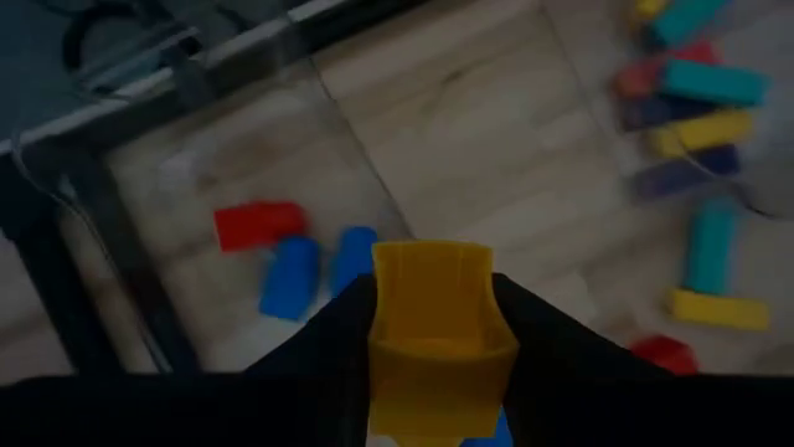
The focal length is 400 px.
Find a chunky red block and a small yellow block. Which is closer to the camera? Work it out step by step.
Chunky red block: at (257, 222), depth ≈ 28.6 cm
Small yellow block: at (740, 314), depth ≈ 31.5 cm
Compare the depths: 28.6 < 31.5
Closer to the camera: chunky red block
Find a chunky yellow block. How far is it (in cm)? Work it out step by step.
Position in the image: (717, 129)
Endpoints: (653, 145), (751, 120)
Span in the image = √((751 − 653)² + (145 − 120)²) = 101 px
Real span ≈ 7.9 cm
Distance = focal length × real span ÷ span in the image = 400 × 7.9 ÷ 101 = 31.3 cm
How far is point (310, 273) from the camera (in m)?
0.291
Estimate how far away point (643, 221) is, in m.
0.330
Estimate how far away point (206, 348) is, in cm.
31.8
